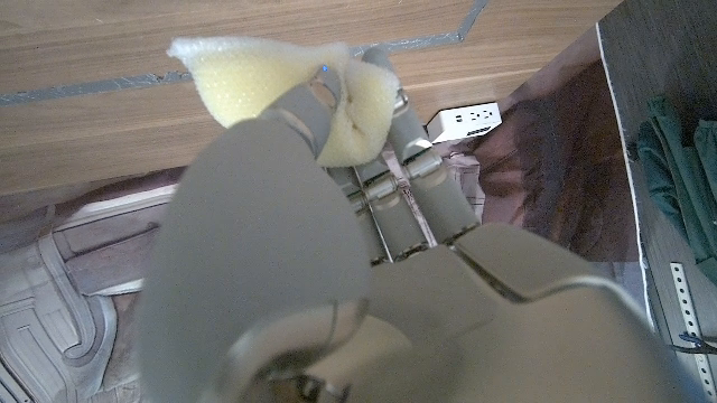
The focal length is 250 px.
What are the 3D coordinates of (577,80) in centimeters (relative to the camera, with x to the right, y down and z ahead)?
(52.4, -27.4, 58.1)

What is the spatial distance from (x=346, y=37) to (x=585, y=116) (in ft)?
2.00

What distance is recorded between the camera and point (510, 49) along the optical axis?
0.37 meters

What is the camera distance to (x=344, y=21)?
268mm

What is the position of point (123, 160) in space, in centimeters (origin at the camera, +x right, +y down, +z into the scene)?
(-42.5, -8.0, 46.2)

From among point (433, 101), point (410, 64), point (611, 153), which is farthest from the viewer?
point (611, 153)

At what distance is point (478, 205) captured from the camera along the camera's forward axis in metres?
0.58

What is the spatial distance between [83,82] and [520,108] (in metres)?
0.78

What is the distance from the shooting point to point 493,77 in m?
0.45

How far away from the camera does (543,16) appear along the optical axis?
1.050ft

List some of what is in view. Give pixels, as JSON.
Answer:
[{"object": "sponge", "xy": [269, 91]}]

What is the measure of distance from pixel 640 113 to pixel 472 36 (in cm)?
145.8

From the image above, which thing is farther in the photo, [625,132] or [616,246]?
[625,132]

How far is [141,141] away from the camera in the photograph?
1.354ft

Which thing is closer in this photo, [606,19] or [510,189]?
[510,189]

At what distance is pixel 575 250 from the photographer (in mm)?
566

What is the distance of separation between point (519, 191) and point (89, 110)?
79.7 centimetres

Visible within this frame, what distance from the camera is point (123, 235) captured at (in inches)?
20.68
